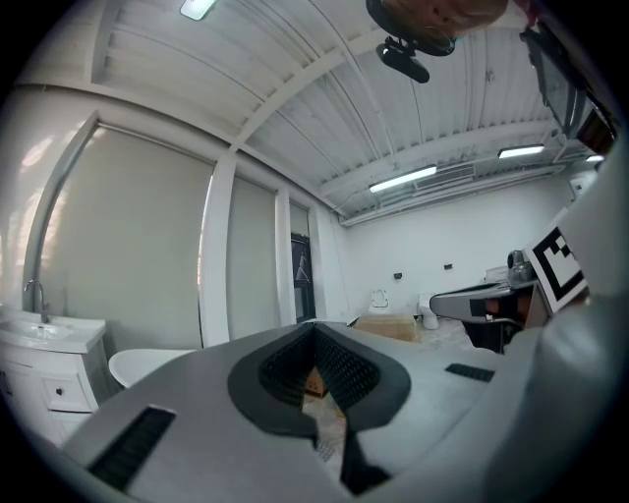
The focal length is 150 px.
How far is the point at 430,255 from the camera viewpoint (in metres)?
2.788

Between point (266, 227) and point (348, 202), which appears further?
point (348, 202)

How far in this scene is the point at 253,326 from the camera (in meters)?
1.574

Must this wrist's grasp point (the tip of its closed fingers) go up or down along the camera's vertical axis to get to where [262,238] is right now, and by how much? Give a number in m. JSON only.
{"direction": "up", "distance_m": 0.238}

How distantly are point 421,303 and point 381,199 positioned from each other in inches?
96.01

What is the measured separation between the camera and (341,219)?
147.80 inches

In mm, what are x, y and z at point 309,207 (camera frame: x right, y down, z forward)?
(-93, -904, 2977)

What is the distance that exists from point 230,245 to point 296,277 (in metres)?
1.316

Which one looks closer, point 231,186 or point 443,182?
point 231,186

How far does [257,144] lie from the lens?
5.324 feet

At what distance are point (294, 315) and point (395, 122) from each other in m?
2.915

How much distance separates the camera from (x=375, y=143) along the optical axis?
5.872 ft

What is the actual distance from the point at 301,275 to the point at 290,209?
1.204m

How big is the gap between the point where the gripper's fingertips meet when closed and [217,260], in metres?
1.499

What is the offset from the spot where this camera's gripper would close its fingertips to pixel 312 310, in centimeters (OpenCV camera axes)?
(-3.7, 105.2, 254.9)

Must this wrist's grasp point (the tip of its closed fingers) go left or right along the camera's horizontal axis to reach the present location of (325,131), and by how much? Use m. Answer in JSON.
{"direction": "right", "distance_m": 0.149}

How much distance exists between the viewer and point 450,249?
2.559 metres

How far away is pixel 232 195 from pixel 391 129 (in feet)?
7.480

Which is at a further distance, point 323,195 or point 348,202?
point 348,202

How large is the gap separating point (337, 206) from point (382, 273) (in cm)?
190.5

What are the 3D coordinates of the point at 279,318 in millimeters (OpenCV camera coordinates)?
(-465, 920, 1909)

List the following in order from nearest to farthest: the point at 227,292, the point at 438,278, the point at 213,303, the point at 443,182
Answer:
the point at 213,303
the point at 227,292
the point at 443,182
the point at 438,278

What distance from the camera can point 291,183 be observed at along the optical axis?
7.616 ft

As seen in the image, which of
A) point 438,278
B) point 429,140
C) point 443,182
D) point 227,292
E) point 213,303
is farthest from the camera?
point 438,278

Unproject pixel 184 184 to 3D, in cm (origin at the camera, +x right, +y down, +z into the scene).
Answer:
(-133.1, -69.8, 116.7)

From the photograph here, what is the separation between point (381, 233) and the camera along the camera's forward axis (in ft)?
11.403

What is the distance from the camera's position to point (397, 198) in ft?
9.898
